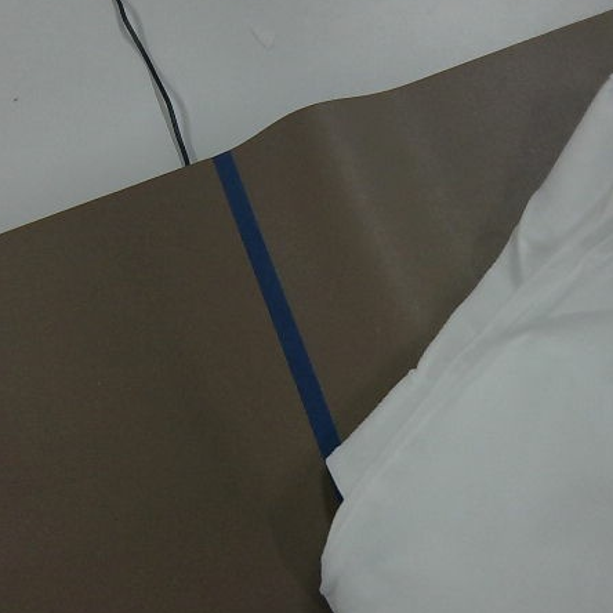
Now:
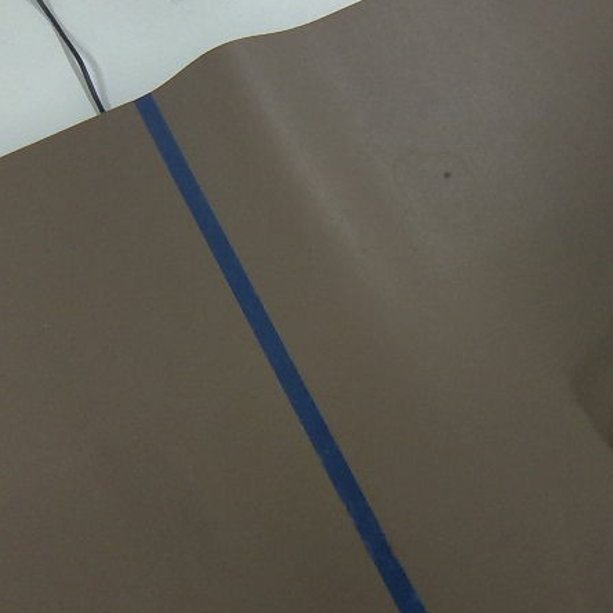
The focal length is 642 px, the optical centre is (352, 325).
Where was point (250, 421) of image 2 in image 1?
[295, 507]
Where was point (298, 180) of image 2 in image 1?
[371, 253]
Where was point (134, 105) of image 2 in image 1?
[212, 162]
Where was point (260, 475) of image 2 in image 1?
[299, 568]
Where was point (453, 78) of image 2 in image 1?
[545, 155]
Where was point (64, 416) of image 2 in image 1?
[109, 478]
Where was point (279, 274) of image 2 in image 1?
[341, 351]
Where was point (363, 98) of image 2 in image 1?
[447, 171]
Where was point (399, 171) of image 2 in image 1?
[478, 252]
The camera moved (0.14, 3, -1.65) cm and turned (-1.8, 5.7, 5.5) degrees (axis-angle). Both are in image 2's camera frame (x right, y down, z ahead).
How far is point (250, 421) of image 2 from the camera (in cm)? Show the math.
In image 1: (295, 507)
Lens distortion: small
With the camera's turn undone = (295, 507) rotated by (1.8, -5.7, -5.5) degrees = (248, 495)
Disparity in y = 495 - 421 = 74 px
Pixels from centre = 495 - 325 = 170 px
Depth = (focal length · move down - pixels from centre · move ahead) / disparity = (642 · 3 - 170 · (-1.65)) / 74 = (1926 - (-280.5)) / 74 = 2206.5 / 74 = 29.8 cm
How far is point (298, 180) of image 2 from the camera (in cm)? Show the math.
In image 1: (371, 253)
Lens distortion: small
With the camera's turn undone = (371, 253) rotated by (1.8, -5.7, -5.5) degrees = (299, 234)
Disparity in y = 234 - 180 = 54 px
Pixels from centre = 234 - 325 = -91 px
Depth = (focal length · move down - pixels from centre · move ahead) / disparity = (642 · 3 - (-91) · (-1.65)) / 54 = (1926 - 150.15) / 54 = 1775.85 / 54 = 32.9 cm
